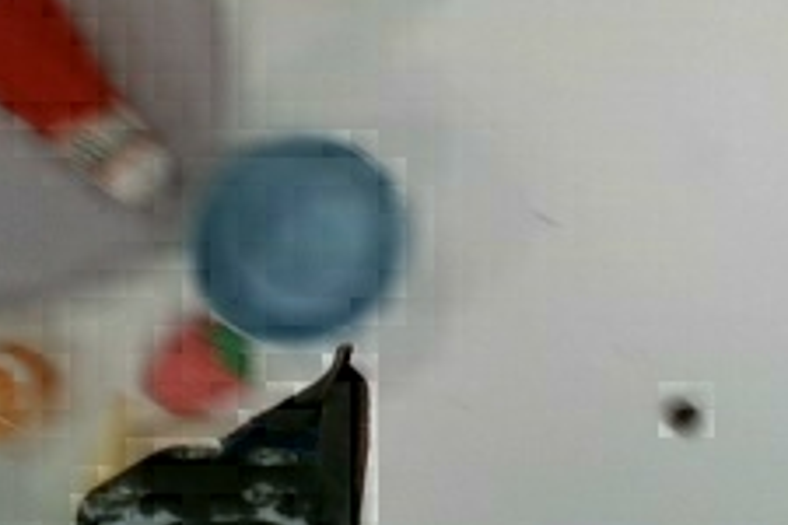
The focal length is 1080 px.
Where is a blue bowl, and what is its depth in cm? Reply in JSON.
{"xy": [302, 225], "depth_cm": 49.3}
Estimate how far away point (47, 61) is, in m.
0.437
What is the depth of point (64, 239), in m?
0.508
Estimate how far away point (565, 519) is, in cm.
51.9
